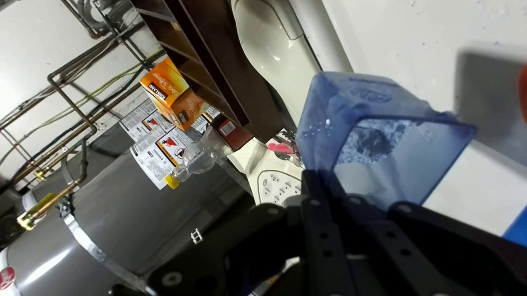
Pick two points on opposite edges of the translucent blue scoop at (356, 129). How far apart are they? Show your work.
Physical size ≈ 8.0 cm
Opposite edges: (306, 101), (442, 177)
Size in pixels = √((442 − 306)² + (177 − 101)²) = 156 px
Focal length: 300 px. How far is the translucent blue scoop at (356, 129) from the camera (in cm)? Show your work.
Distance from the camera = focal length × physical size ÷ size in pixels = 300 × 8.0 ÷ 156 = 15.4 cm
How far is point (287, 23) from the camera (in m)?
0.30
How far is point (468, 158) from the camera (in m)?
0.26
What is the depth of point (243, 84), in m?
0.46
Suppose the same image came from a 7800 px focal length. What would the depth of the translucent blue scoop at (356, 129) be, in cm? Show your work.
Distance from the camera = focal length × physical size ÷ size in pixels = 7800 × 8.0 ÷ 156 = 400.0 cm
